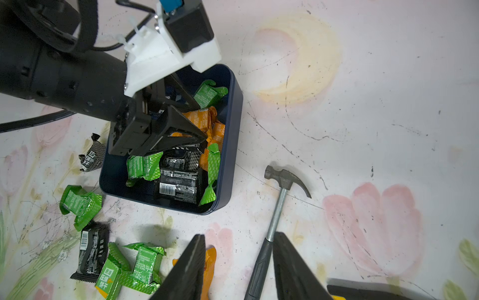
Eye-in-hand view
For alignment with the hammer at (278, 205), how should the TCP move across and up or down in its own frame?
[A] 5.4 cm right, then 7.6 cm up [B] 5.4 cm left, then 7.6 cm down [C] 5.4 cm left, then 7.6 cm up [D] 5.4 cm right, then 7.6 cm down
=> D
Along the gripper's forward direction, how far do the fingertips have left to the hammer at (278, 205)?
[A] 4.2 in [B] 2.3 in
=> A
